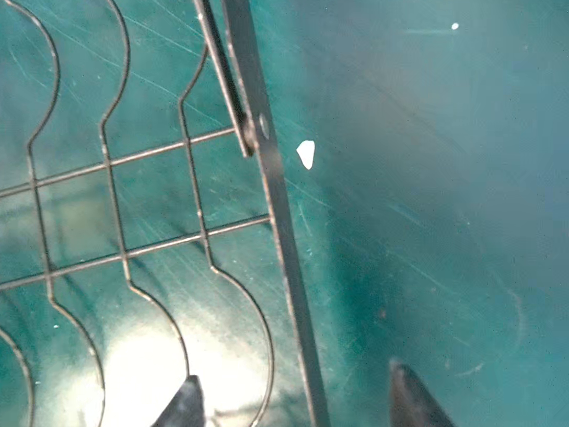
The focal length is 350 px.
1. From this vantage point, how far off is pixel (x=470, y=366)?
A. 0.15 m
B. 0.21 m
A.
2. Estimate the true distance between pixel (x=265, y=342) and pixel (x=323, y=324). In metres, please. A rough figure will do.
0.03 m
3. For the log: distance between pixel (x=387, y=23) and pixel (x=539, y=255)?
A. 0.11 m
B. 0.06 m
C. 0.20 m
D. 0.03 m
A.
4. Pixel (x=539, y=255) or pixel (x=161, y=285), farther from camera?
A. pixel (x=161, y=285)
B. pixel (x=539, y=255)
A.
5. Estimate depth: pixel (x=265, y=342).
A. 0.27 m
B. 0.16 m
C. 0.47 m
D. 0.09 m
B.
6. Between pixel (x=470, y=366) and pixel (x=161, y=285), how far is it?
A. 0.06 m
B. 0.14 m
C. 0.09 m
D. 0.04 m
B.
